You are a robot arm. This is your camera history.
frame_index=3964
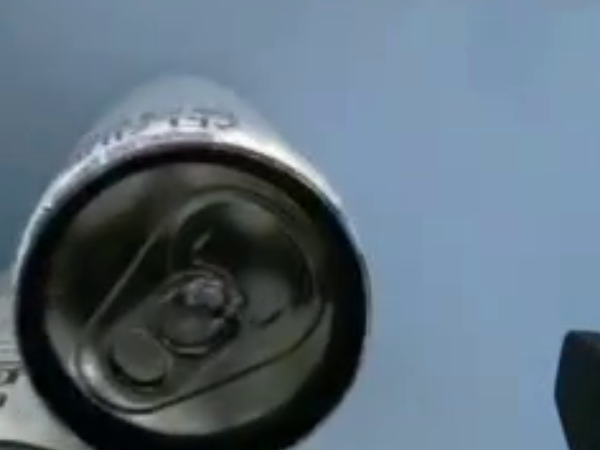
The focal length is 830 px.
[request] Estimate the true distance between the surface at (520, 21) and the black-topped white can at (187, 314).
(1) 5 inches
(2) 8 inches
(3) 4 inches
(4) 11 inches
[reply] (2)
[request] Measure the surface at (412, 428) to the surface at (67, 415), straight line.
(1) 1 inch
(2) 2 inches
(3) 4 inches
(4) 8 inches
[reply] (4)
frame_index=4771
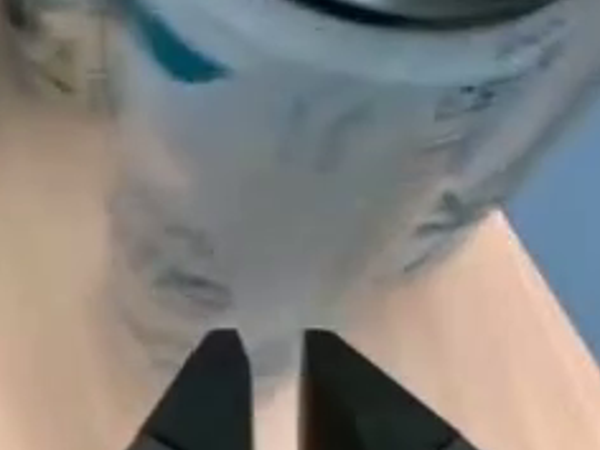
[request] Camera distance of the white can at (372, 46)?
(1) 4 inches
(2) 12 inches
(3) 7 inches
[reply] (1)
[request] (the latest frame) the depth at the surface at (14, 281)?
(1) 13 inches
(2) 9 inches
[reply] (2)
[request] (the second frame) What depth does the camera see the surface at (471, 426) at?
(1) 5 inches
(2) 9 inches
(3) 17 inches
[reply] (2)
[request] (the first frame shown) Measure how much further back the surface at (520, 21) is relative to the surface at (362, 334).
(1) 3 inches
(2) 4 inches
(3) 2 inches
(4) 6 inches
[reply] (4)
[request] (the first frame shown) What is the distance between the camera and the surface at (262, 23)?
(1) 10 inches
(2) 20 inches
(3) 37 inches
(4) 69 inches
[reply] (1)
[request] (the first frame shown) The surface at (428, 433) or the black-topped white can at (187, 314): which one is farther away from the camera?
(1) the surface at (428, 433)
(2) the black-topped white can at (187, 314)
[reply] (1)
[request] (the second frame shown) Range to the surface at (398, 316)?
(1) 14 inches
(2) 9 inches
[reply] (2)
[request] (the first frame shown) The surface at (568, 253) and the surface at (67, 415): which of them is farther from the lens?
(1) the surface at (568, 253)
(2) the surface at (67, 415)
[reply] (1)
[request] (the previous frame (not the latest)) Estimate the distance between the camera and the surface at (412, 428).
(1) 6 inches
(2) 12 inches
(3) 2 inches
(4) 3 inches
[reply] (2)
